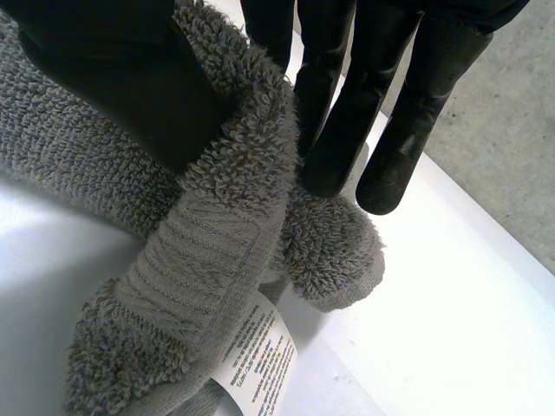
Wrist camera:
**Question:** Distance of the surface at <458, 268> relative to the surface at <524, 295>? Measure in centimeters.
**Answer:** ~13.4 centimeters

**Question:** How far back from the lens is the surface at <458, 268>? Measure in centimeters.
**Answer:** ~32.8 centimeters

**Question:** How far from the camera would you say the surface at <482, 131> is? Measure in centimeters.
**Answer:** ~57.0 centimeters

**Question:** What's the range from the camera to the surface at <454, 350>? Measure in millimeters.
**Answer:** ~226 millimeters

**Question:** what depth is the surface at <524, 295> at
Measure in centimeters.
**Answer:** ~39.0 centimeters

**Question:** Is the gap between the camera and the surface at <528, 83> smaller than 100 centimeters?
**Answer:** yes

